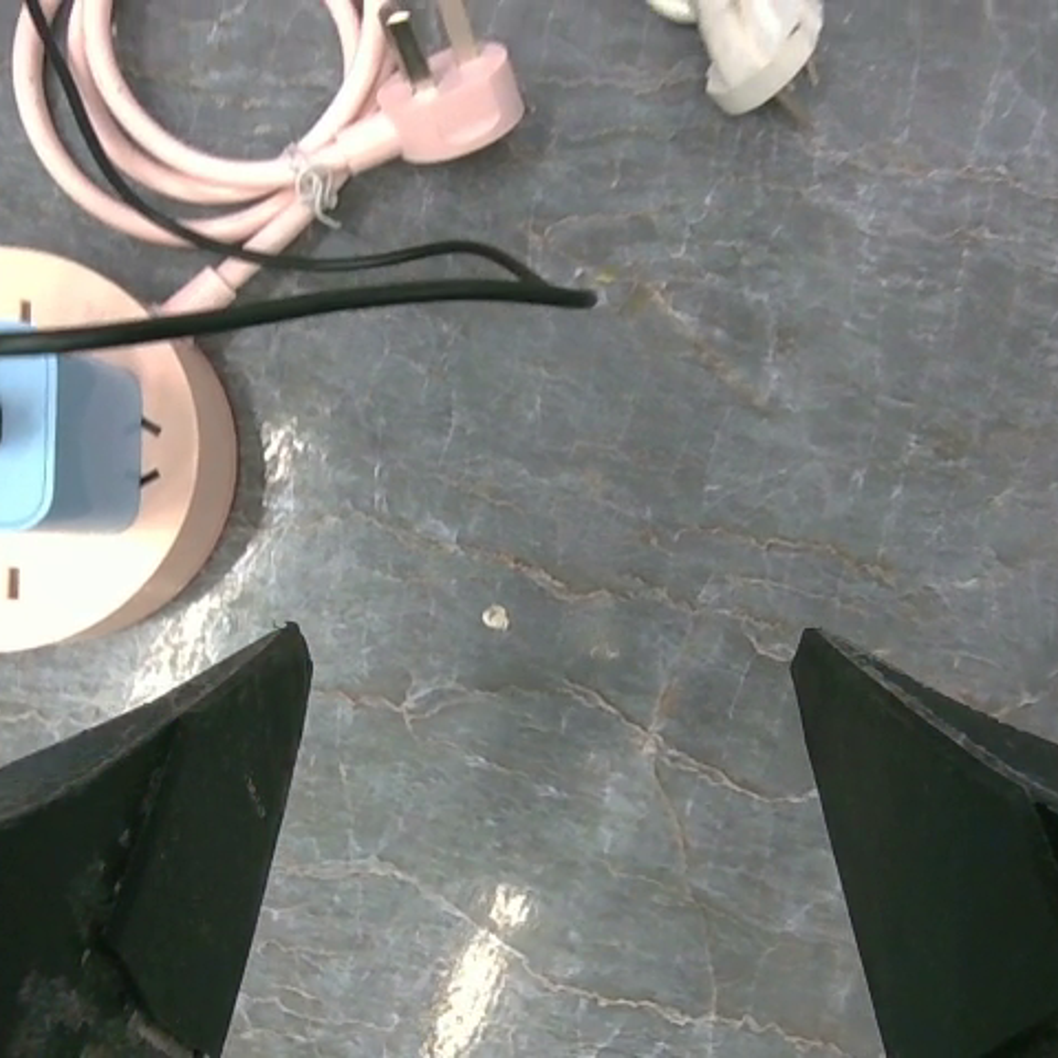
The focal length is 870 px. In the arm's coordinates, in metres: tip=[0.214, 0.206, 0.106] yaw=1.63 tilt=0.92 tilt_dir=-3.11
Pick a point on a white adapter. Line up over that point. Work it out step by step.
White adapter: at (759, 42)
Spot straight below the gripper: (541, 624)
Gap right in the picture ≈ 0.056 m
Gap up in the picture ≈ 0.149 m
Picture right, in the arm's axes = (cos(yaw), sin(yaw)) = (cos(1.63), sin(1.63)) = (-0.059, 0.998)
Picture up, in the arm's axes = (-sin(yaw), cos(yaw)) = (-0.998, -0.059)
Move = gap right × picture right + gap up × picture up = 0.056 × (-0.059, 0.998) + 0.149 × (-0.998, -0.059) = (-0.152, 0.047) m
Target = tip + move = (0.214, 0.206) + (-0.152, 0.047) = (0.062, 0.253) m
Distance to move = √((-0.152)² + 0.047²) = 0.159 m
Lined up before moving (within 0.02 m)? 0.159 ≥ 0.02, so no
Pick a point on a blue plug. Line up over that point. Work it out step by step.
Blue plug: at (65, 463)
Spot straight below the gripper: (541, 624)
Gap right in the picture ≈ -0.098 m
Gap up in the picture ≈ 0.037 m
Picture right, in the arm's axes = (cos(yaw), sin(yaw)) = (cos(1.63), sin(1.63)) = (-0.059, 0.998)
Picture up, in the arm's axes = (-sin(yaw), cos(yaw)) = (-0.998, -0.059)
Move = gap right × picture right + gap up × picture up = -0.098 × (-0.059, 0.998) + 0.037 × (-0.998, -0.059) = (-0.031, -0.100) m
Target = tip + move = (0.214, 0.206) + (-0.031, -0.100) = (0.183, 0.106) m
Distance to move = √((-0.031)² + (-0.100)²) = 0.105 m
Lined up before moving (within 0.02 m)? 0.105 ≥ 0.02, so no
